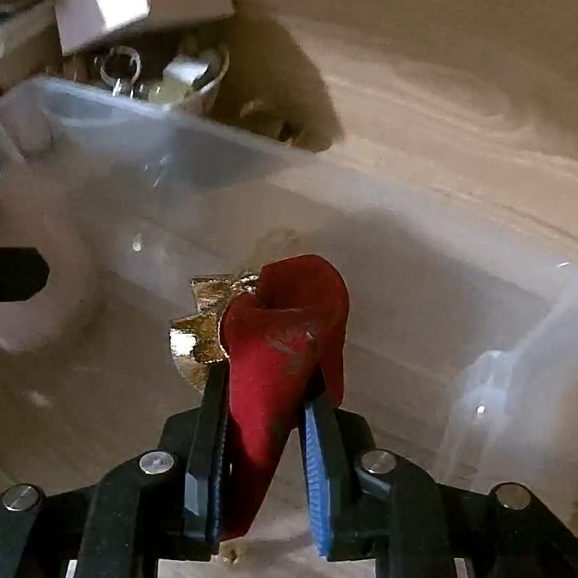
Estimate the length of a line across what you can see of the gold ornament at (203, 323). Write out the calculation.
Real span ≈ 3.2 cm
Edge pixels: (182, 375), (224, 275)
Span in pixels = √((224 - 182)² + (375 - 275)²) = 108 px
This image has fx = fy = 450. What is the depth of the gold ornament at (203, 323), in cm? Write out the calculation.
Depth = focal length × real span / span in pixels = 450 × 3.2 / 108 = 13.3 cm
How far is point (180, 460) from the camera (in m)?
0.077
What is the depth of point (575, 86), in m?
0.163
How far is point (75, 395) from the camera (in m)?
0.167
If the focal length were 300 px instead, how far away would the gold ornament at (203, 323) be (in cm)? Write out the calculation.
Depth = focal length × real span / span in pixels = 300 × 3.2 / 108 = 8.9 cm
